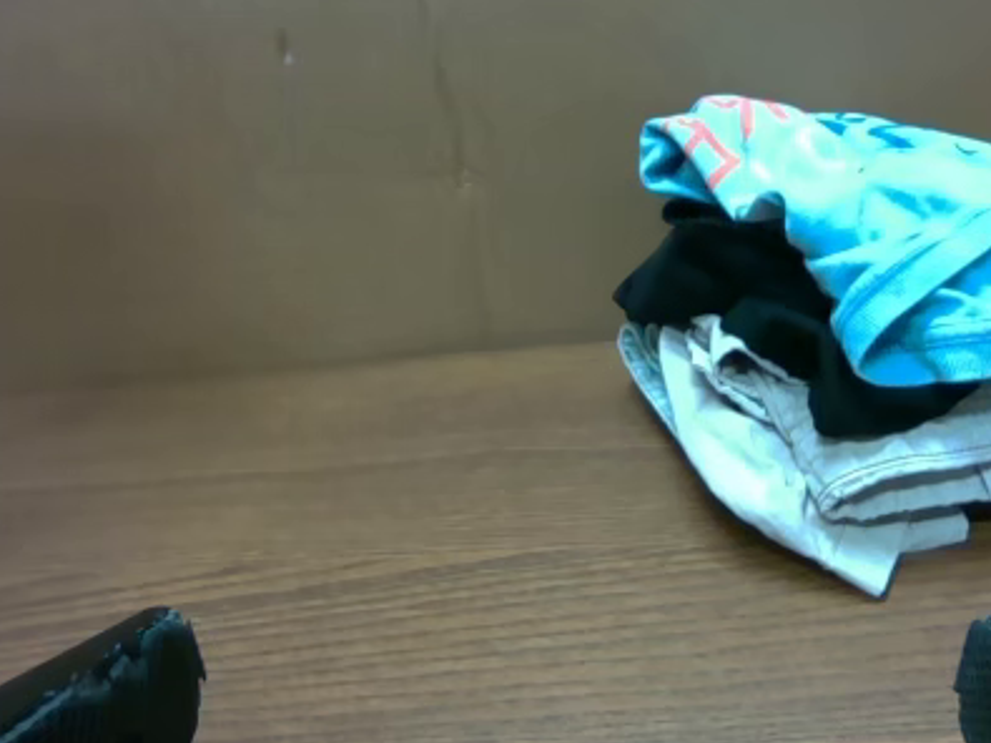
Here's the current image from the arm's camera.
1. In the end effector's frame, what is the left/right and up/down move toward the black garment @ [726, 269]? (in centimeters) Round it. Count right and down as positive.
(8, 7)
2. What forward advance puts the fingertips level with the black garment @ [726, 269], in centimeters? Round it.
34
